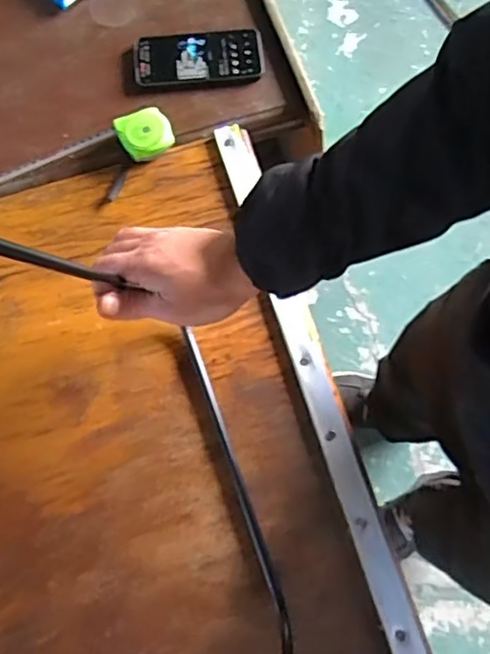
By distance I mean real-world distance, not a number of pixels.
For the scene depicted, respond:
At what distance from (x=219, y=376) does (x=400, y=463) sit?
0.843m

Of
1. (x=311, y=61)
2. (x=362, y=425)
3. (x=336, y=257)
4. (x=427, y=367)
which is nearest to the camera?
(x=336, y=257)

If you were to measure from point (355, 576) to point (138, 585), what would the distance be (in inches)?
7.95

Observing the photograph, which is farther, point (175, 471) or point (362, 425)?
point (362, 425)

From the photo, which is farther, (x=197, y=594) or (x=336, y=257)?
(x=197, y=594)

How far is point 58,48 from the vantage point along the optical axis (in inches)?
28.84

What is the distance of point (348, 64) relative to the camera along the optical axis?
1.563m

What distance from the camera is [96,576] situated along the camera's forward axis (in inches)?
24.93

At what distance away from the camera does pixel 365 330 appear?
1442mm

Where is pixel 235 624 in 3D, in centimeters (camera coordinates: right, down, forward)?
(-1.0, 25.9, 63.3)

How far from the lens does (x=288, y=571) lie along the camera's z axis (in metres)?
0.629

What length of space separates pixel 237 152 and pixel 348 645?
497mm

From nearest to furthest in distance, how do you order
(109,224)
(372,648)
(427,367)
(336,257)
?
(336,257)
(372,648)
(109,224)
(427,367)

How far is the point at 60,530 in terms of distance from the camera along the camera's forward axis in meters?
0.638

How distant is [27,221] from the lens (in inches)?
27.12

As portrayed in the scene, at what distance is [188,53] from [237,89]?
0.080 m

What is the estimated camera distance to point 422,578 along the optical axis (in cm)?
136.0

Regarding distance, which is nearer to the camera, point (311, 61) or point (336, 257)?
point (336, 257)

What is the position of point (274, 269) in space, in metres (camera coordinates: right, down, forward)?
(0.023, -0.051, 0.493)

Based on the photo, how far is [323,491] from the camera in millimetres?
644

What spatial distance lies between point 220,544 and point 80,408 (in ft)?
0.622

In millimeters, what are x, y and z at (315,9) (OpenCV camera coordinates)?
(204, -917, 1606)
